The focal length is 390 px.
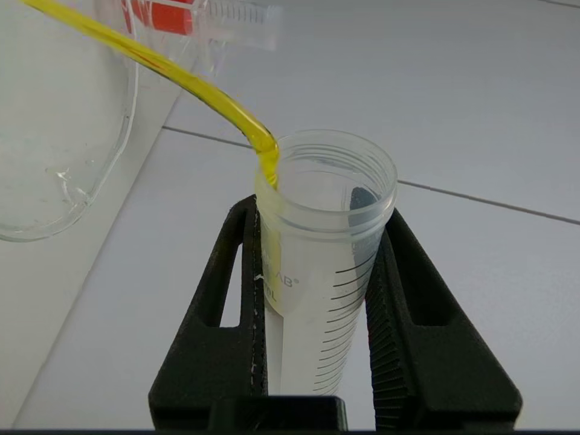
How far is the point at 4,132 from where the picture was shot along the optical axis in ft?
0.714

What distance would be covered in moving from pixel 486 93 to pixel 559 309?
11.21 inches

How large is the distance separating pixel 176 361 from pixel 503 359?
0.362 metres

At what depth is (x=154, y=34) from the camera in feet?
0.951

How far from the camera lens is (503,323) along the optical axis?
1.253 feet

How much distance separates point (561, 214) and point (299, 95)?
0.333 m

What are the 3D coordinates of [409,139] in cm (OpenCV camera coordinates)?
(14.2, -9.3, 47.7)

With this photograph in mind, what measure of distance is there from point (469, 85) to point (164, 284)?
1.505ft

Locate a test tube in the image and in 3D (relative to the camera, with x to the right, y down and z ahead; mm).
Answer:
(321,241), at (10, 8, 132)

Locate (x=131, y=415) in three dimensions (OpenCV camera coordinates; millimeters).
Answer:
(-125, 156, 302)

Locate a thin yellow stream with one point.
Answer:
[179,79]

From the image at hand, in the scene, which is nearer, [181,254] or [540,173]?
[181,254]

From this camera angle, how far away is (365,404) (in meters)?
0.321

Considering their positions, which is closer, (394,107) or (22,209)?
(22,209)

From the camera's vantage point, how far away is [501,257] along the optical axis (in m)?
0.416

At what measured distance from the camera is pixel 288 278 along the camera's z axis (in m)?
0.147

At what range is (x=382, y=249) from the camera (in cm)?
14.5

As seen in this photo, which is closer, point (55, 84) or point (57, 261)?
point (55, 84)

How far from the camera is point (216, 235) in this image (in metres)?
0.387
